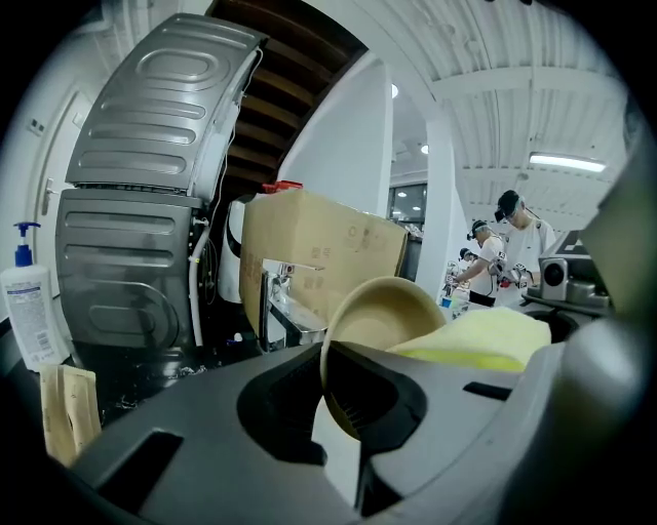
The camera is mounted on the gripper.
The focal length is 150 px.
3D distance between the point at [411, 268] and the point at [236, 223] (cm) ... 169.7
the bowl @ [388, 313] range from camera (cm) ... 14.1
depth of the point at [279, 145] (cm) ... 135.0
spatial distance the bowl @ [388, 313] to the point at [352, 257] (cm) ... 30.0
